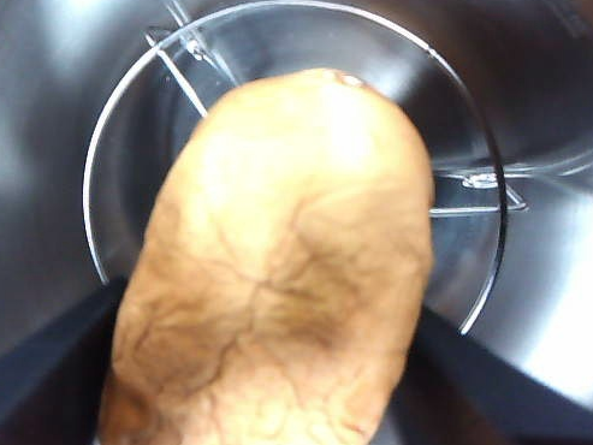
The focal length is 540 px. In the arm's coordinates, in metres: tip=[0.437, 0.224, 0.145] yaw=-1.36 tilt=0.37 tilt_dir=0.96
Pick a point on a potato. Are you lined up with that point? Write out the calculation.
Potato: at (272, 274)
Going straight down, the gripper lands at: (249, 293)
Offset right in the picture ≈ 0.014 m
Offset up in the picture ≈ 0.018 m
Picture right, in the arm's axes = (cos(yaw), sin(yaw)) = (cos(-1.36), sin(-1.36)) = (0.209, -0.978)
Picture up, in the arm's axes = (-sin(yaw), cos(yaw)) = (0.978, 0.209)
Move = offset right × picture right + offset up × picture up = 0.014 × (0.209, -0.978) + 0.018 × (0.978, 0.209) = (0.021, -0.010) m
Goal = tip + move = (0.437, 0.224) + (0.021, -0.010) = (0.458, 0.214) m
Distance to move = √(0.021² + (-0.010)²) = 0.023 m
Lined up (within 0.02 m)? 0.023 ≥ 0.02, so no
